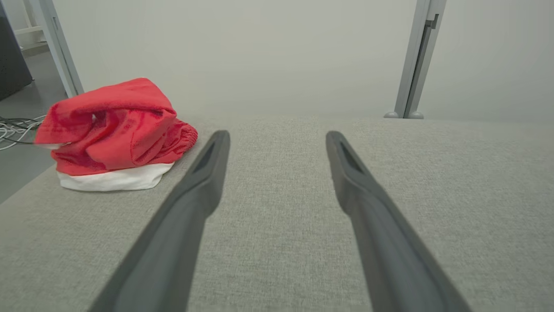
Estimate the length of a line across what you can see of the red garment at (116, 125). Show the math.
True size ≈ 15.0 cm
Edges: (35, 137), (175, 117)
Apparent size = √((175 − 35)² + (137 − 117)²) = 141 px
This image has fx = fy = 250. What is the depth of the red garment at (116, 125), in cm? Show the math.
Depth = focal length × true size / apparent size = 250 × 15.0 / 141 = 26.6 cm
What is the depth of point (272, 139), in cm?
35.9
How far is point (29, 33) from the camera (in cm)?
244.4
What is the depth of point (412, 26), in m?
0.607
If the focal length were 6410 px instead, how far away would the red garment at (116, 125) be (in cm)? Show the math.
Depth = focal length × true size / apparent size = 6410 × 15.0 / 141 = 681.9 cm
